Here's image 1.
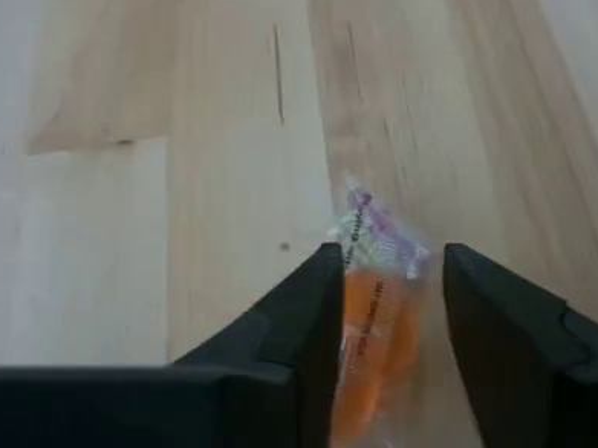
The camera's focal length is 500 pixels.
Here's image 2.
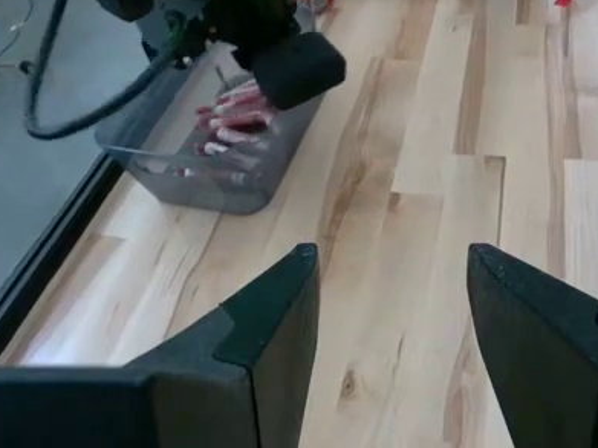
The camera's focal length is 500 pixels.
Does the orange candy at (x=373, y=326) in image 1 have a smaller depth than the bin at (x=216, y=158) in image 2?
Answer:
yes
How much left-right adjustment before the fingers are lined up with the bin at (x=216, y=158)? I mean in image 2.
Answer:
109 mm to the left
